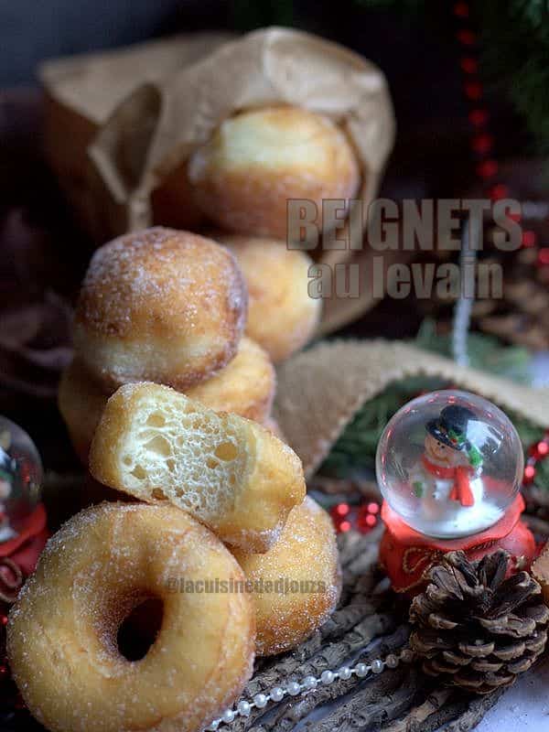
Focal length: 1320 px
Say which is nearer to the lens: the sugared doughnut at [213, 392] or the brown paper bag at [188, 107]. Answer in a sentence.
The sugared doughnut is closest.
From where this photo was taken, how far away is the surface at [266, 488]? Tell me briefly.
Estimated at 0.441 m.
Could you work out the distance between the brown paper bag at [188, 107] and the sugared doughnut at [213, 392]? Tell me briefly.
roughly 0.153 m
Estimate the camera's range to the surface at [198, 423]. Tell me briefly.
Close to 0.449 m.
